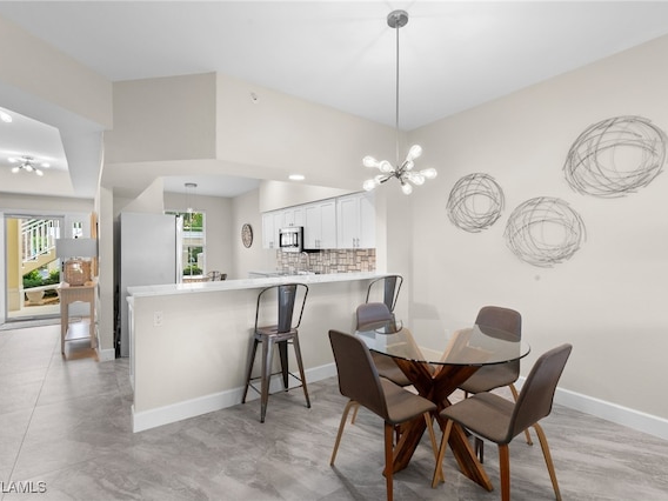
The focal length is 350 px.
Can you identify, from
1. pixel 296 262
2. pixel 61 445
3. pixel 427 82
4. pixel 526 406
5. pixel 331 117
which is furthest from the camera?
pixel 296 262

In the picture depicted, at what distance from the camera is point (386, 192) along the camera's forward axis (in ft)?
13.8

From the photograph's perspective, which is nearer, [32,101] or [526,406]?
[526,406]

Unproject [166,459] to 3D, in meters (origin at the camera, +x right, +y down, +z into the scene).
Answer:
(-1.09, 1.36, 2.30)

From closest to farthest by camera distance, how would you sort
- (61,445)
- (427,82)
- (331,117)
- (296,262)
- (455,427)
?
(455,427) → (61,445) → (427,82) → (331,117) → (296,262)

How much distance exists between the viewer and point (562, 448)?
92.4 inches

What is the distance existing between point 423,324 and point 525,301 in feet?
3.71

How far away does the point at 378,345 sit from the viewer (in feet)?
7.34

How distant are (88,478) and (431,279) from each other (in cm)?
341

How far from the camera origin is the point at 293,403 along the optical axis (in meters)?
3.09

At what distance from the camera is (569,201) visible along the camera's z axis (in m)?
2.93

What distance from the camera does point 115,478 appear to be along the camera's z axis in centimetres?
211

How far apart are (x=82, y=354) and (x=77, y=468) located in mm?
2961

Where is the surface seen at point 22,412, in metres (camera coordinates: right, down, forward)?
(-2.62, 1.36, 3.01)

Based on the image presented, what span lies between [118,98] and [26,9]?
0.91 metres

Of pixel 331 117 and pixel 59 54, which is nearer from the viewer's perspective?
pixel 59 54

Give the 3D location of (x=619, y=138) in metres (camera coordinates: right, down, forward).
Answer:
(2.19, -0.86, 2.65)

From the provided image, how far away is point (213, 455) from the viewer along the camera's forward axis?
2338 mm

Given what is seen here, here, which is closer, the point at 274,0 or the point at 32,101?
the point at 274,0

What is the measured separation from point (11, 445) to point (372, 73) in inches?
153

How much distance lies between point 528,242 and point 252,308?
2.64 m

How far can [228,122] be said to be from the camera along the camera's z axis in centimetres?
301

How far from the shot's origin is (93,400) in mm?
3231
